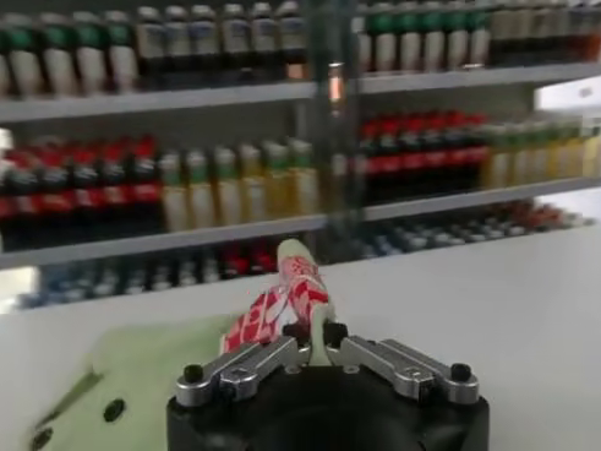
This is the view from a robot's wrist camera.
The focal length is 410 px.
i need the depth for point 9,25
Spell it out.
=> Nine hundred seventeen millimetres.
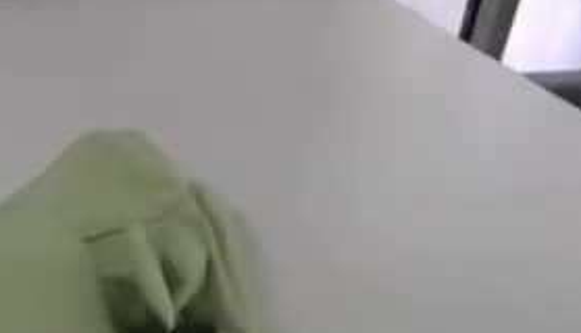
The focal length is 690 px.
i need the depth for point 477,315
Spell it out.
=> Two hundred seventy-eight millimetres.
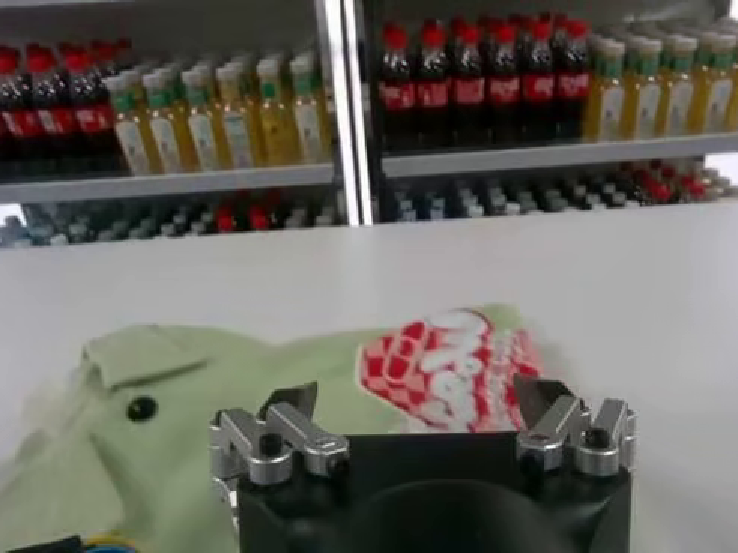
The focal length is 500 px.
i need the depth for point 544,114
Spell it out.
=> One thousand three millimetres.
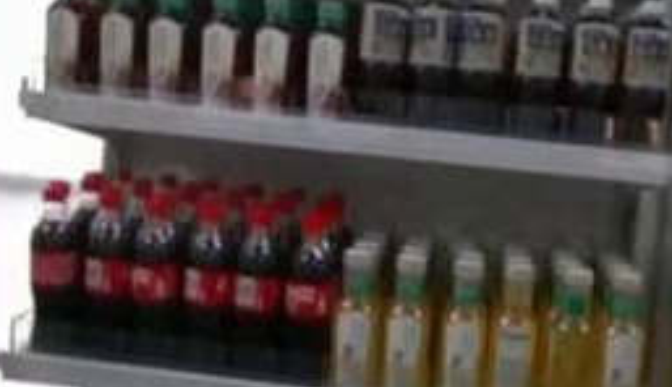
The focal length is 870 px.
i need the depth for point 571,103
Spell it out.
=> One thousand one hundred sixty-three millimetres.
